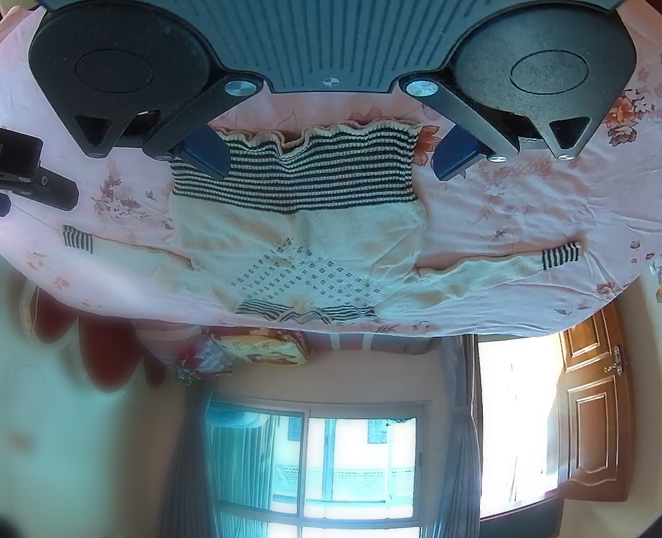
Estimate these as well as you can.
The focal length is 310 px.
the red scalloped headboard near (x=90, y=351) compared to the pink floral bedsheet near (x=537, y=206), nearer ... The pink floral bedsheet
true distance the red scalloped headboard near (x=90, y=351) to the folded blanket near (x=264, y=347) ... 3.6 ft
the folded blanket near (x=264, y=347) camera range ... 5.8 ft
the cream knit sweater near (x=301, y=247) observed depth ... 1.7 ft
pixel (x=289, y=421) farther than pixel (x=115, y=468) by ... 2.6 ft
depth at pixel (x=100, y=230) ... 1.6 ft
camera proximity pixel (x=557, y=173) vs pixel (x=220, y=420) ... Pixel (x=557, y=173)
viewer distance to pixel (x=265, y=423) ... 7.1 ft
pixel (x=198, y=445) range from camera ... 6.0 ft
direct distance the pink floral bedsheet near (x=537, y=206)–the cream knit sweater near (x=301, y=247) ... 1.2 ft
